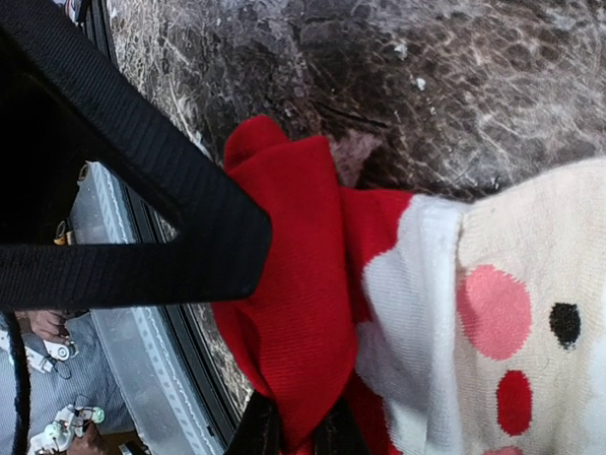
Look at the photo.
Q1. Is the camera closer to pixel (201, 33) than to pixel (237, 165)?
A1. Nope

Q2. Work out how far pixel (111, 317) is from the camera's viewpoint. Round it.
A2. 0.36 meters

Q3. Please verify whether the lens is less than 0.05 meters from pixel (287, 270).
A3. Nope

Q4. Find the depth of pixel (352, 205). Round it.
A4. 0.07 meters

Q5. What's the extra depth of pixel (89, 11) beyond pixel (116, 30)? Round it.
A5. 0.07 meters

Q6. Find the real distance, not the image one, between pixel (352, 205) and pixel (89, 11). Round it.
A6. 0.37 meters

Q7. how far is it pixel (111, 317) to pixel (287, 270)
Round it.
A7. 0.38 meters

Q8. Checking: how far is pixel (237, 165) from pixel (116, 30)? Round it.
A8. 0.21 meters

